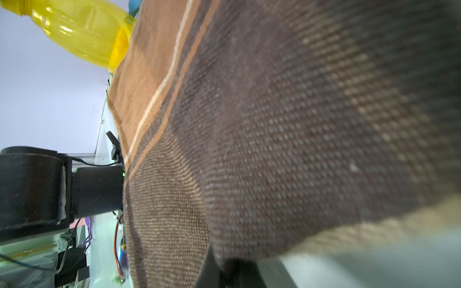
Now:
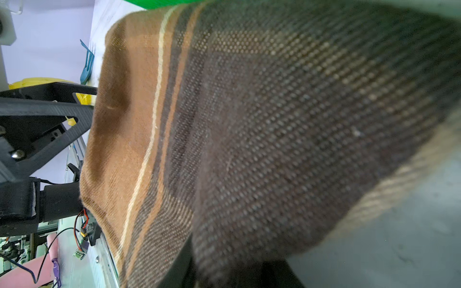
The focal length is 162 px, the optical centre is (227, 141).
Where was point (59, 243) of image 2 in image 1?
hidden
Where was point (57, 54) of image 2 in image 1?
out of view
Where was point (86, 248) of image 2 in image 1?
[124, 268]
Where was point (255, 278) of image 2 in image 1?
moved
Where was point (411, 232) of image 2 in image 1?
out of view
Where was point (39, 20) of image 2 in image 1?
out of view
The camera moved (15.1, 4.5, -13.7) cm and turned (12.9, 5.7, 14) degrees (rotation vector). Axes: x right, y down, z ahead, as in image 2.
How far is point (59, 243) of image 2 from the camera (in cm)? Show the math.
Match in image 1: hidden, so can't triangulate
Depth by eye ~ 54.7 cm
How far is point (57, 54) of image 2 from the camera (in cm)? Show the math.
Match in image 1: out of view, so can't triangulate
Depth by eye ~ 44.1 cm
